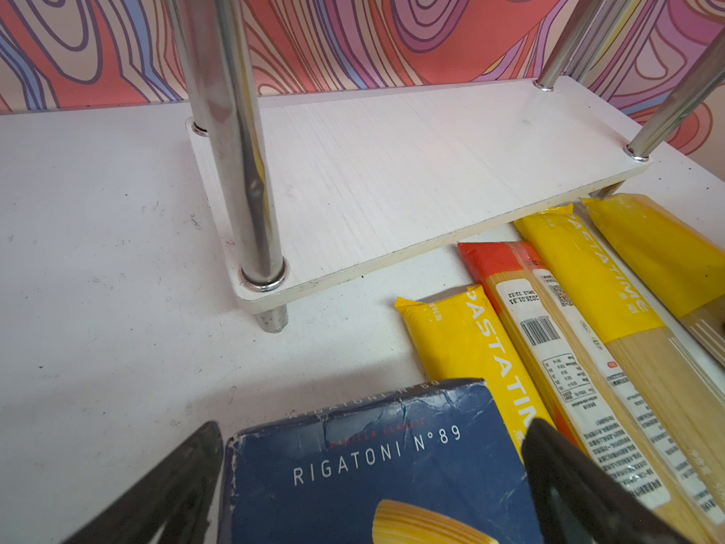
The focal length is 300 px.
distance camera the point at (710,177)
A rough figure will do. 498 mm
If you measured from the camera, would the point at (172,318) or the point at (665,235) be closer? the point at (172,318)
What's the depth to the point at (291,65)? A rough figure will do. 460 mm
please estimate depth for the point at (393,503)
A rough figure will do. 142 mm
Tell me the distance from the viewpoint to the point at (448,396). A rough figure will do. 170 mm
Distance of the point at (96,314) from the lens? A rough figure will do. 237 mm
